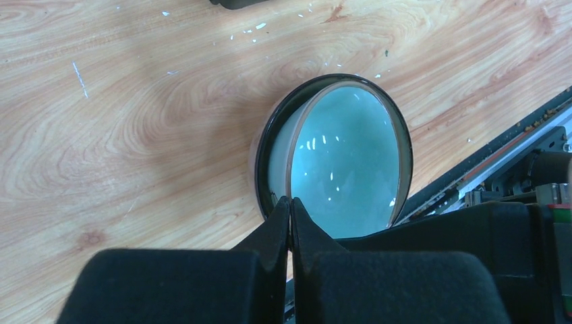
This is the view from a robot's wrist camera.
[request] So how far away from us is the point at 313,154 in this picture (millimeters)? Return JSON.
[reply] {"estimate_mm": 208}
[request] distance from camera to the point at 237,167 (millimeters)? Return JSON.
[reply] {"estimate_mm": 234}
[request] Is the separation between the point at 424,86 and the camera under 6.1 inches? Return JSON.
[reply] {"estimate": false}
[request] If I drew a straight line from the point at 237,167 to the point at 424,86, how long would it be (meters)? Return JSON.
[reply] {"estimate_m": 0.22}
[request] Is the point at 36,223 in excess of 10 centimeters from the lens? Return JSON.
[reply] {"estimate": true}
